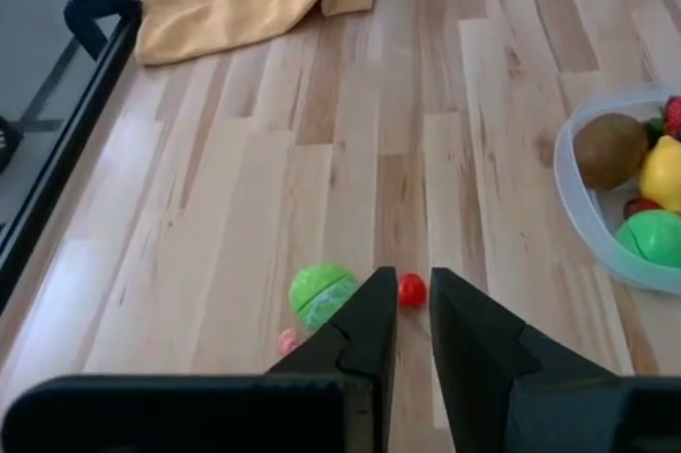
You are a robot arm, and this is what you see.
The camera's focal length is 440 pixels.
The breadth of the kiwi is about 6.2 centimetres.
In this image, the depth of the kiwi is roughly 31.7 centimetres.
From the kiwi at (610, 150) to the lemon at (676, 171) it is 4.5 centimetres.
